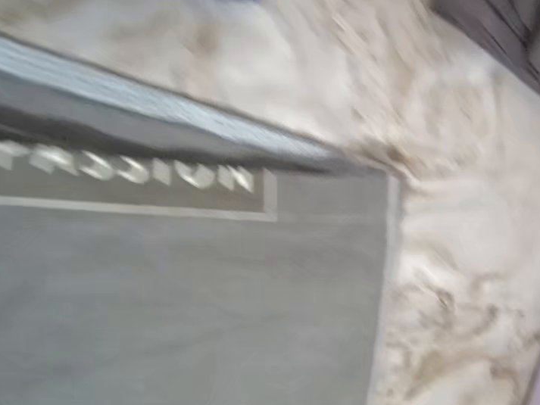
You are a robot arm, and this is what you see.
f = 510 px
Give me the depth of the spot at pixel (x=257, y=191). Give it in centimetres. No need to be exact.
Answer:
24 cm
Give me the depth of the spot at pixel (x=532, y=246). Give it in centimetres. No need to be exact.
Answer:
28 cm
Give me the depth of the spot at pixel (x=54, y=392). Give it in centimetres. No need to be exact.
Answer:
22 cm
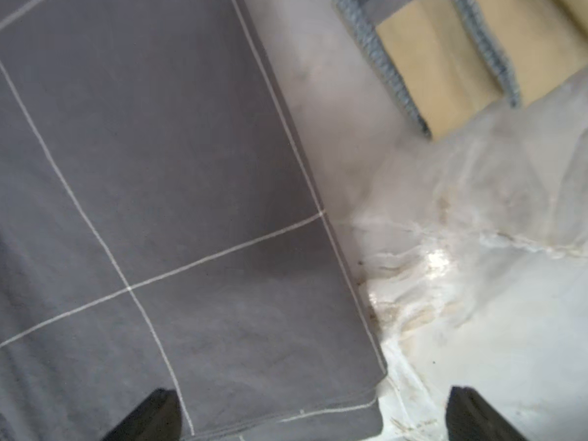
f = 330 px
Give me the depth of the spot at pixel (x=183, y=280). Give it in centimetres. No need to be exact.
Answer:
14 cm
Give me the depth of the spot at pixel (x=476, y=33). Give it in centimetres. No need to be exact.
Answer:
10 cm
Give me the depth of the spot at pixel (x=568, y=376). Give it in centimetres. No need to be exact.
Answer:
13 cm
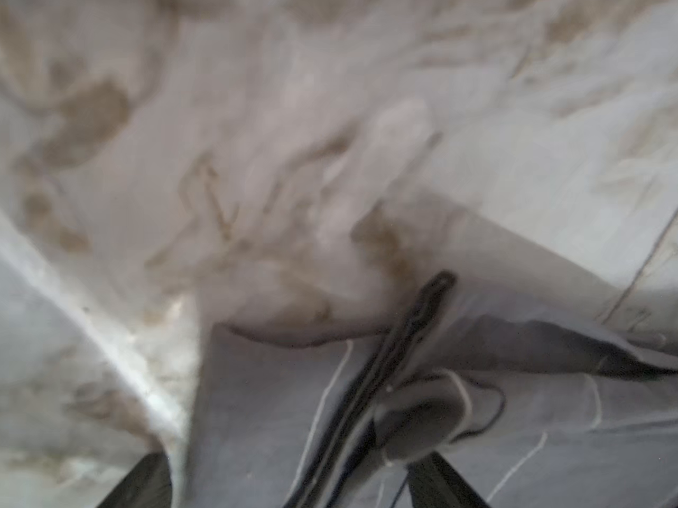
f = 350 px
Give me the depth of the spot at pixel (x=219, y=469). Give it in centimetres. No need to be exact.
Answer:
9 cm
Give me the depth of the spot at pixel (x=439, y=106). Give it in centimetres. No need to be exact.
Answer:
7 cm
Give me the depth of the spot at pixel (x=131, y=31). Give it in centimetres. No need to be exact.
Answer:
5 cm
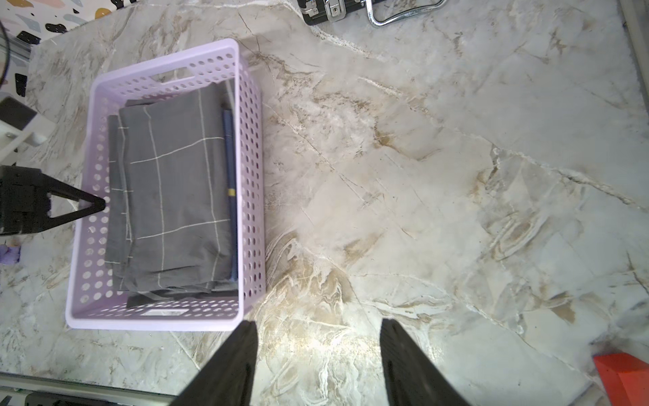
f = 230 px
Give me the depth of the spot at pixel (x=283, y=353). Give it in centimetres. No need to be exact.
Answer:
32 cm
Give me the depth of the spot at pixel (x=486, y=391). Give it in centimetres. No need to be exact.
Answer:
25 cm
Give me the depth of the spot at pixel (x=431, y=245). Give it in centimetres. No need to be exact.
Answer:
28 cm
